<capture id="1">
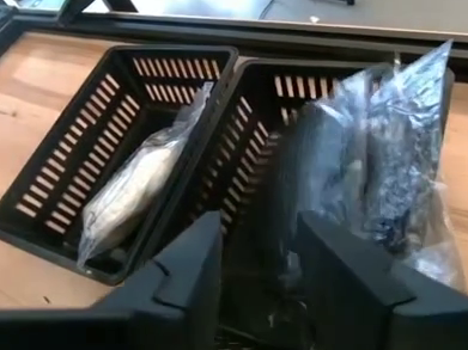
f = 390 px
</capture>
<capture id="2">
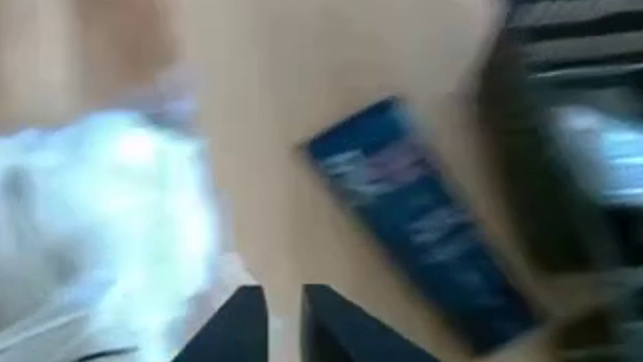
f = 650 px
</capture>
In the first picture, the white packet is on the left.
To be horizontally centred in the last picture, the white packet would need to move right.
